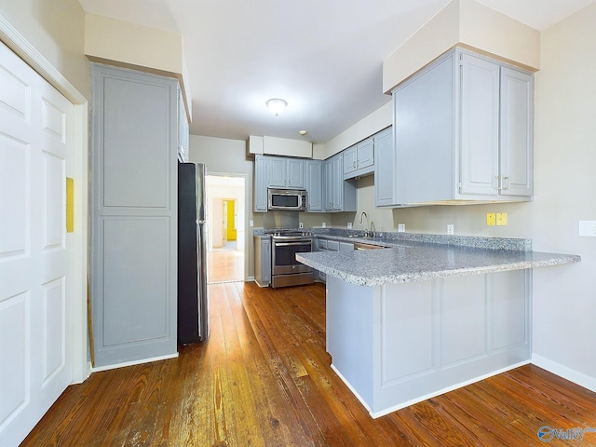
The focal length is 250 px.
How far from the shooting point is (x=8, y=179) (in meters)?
1.24

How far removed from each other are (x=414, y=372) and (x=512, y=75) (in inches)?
91.2

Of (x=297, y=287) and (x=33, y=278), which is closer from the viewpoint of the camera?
(x=33, y=278)

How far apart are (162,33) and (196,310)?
238cm

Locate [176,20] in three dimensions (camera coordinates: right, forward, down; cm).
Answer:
(-94, 192, -156)

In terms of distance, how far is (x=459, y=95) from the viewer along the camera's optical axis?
5.83ft

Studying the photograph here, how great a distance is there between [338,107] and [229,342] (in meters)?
3.14

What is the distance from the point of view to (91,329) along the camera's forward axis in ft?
6.21

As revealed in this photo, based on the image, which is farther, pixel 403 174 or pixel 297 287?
pixel 297 287

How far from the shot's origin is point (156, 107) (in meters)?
2.09

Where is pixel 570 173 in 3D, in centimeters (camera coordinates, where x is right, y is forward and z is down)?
(197, 180, -36)

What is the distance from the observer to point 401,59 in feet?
7.17

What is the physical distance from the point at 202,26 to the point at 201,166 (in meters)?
1.11

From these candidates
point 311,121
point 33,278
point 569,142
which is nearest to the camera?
point 33,278

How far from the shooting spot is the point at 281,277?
13.9 feet

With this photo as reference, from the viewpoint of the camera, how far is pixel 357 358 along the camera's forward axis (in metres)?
1.60

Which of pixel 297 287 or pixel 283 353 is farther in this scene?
pixel 297 287

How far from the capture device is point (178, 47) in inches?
80.8

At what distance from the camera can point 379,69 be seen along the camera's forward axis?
2521 mm

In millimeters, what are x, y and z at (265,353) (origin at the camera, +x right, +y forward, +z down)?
(-280, 2168, 1130)

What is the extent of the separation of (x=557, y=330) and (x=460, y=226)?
1076 mm

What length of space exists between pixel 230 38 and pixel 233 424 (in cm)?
279

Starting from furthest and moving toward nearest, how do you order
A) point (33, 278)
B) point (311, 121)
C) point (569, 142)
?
point (311, 121) → point (569, 142) → point (33, 278)
